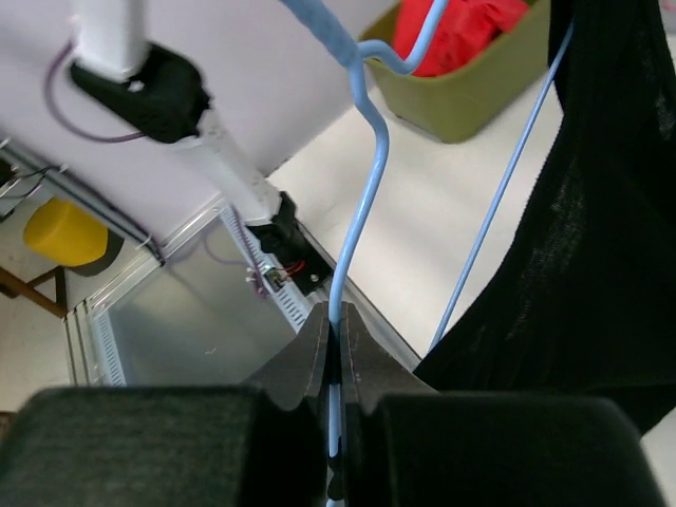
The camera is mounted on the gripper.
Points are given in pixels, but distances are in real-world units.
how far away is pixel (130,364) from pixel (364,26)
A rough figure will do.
approximately 89 cm
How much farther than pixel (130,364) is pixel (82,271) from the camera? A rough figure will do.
approximately 155 cm
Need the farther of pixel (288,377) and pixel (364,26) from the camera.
pixel (364,26)
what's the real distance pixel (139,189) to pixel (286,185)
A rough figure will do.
approximately 31 cm
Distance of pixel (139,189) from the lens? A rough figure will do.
approximately 87 cm
